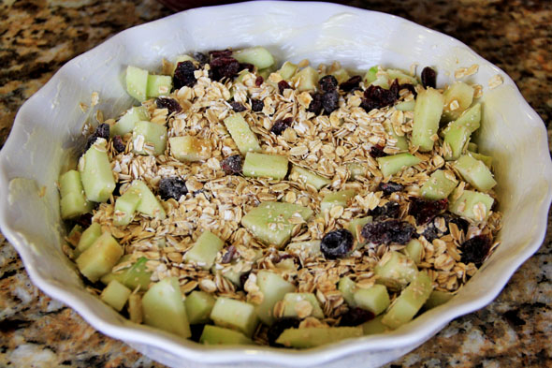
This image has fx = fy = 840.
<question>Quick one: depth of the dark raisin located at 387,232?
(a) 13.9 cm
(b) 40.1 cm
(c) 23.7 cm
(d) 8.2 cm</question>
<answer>(b)</answer>
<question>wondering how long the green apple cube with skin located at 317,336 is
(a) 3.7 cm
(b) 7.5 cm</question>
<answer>(a)</answer>
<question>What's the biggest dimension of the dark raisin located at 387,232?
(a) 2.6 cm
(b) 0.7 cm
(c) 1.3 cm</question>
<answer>(a)</answer>
